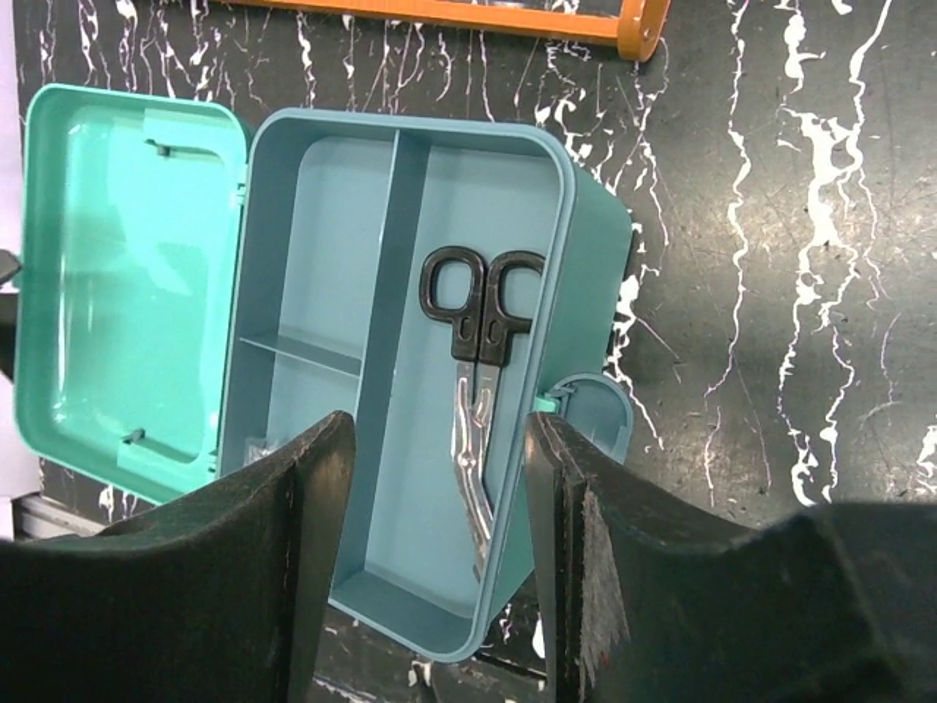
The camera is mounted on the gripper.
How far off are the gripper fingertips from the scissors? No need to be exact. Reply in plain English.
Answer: The distance from the fingertips to the scissors is 0.10 m.
